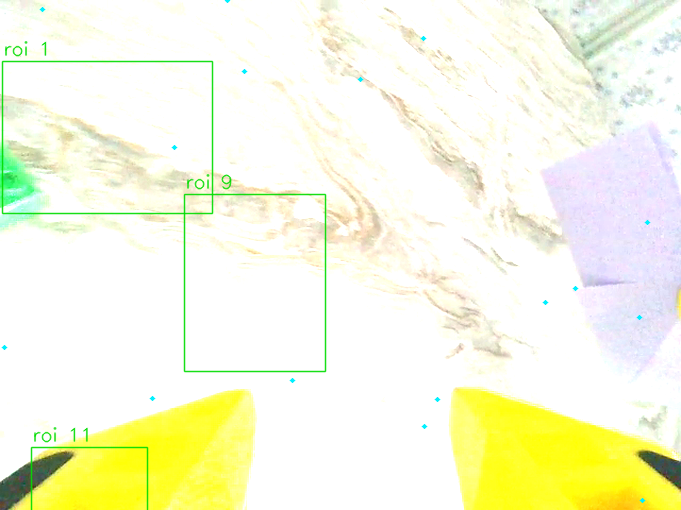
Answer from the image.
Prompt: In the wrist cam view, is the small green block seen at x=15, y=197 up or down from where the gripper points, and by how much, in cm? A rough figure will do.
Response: up: 2 cm

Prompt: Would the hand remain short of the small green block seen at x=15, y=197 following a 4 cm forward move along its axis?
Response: yes

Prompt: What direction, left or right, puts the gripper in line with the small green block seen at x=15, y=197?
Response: left

